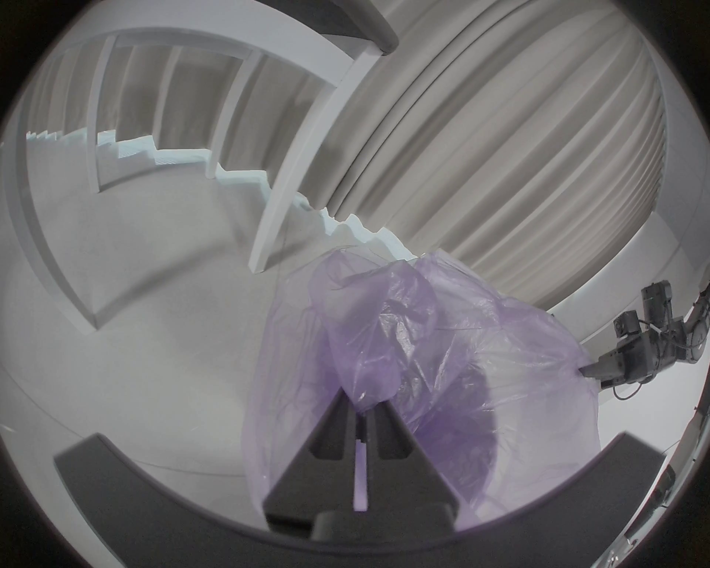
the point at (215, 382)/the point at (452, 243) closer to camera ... The point at (215, 382)
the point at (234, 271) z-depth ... 350 millimeters
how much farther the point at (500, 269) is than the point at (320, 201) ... 478 millimeters
